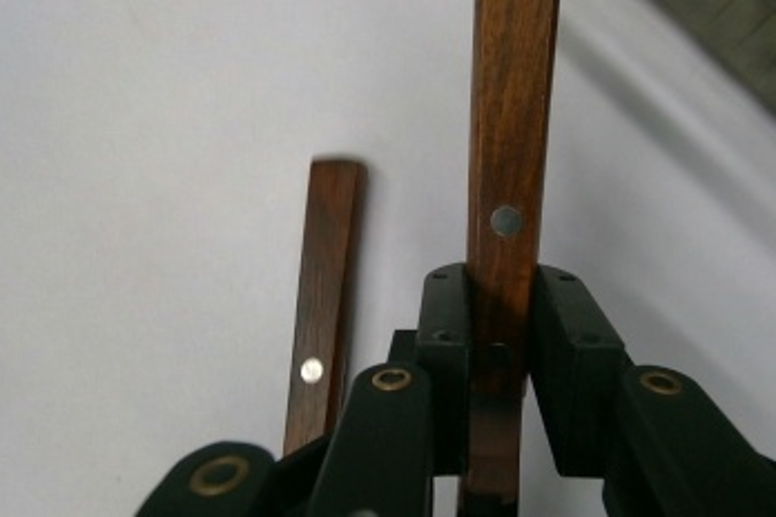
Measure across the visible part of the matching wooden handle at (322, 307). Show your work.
Real span ≈ 1.4 cm
Endpoints: (296, 305), (345, 310)
Apparent span = √((345 - 296)² + (310 - 305)²) = 49 px
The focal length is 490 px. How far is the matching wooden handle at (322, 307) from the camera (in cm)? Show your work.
Distance = focal length · real span / apparent span = 490 · 1.4 / 49 = 14.0 cm
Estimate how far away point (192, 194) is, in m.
0.148
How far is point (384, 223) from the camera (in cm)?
14.3
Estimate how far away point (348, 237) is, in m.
0.136
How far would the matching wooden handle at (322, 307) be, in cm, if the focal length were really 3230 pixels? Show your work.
Distance = focal length · real span / apparent span = 3230 · 1.4 / 49 = 92.3 cm
